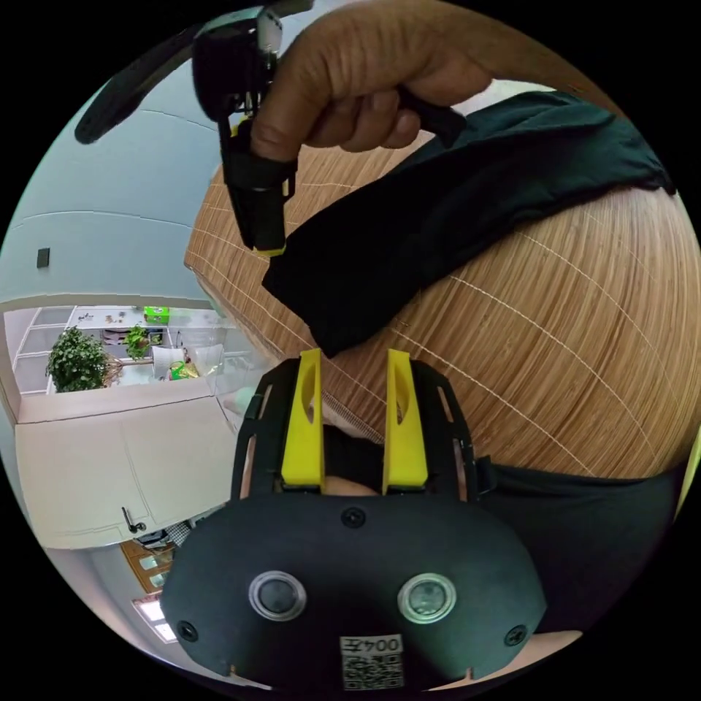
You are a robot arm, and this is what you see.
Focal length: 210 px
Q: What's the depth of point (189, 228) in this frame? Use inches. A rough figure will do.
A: ~38 inches
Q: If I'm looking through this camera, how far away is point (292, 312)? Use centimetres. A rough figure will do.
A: ~32 centimetres
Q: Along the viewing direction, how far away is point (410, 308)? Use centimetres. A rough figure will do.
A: ~23 centimetres
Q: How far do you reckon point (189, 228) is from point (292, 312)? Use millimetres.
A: ~1432 millimetres
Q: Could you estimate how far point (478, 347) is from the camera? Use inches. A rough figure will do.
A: ~8 inches
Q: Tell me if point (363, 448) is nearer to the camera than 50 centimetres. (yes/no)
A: yes
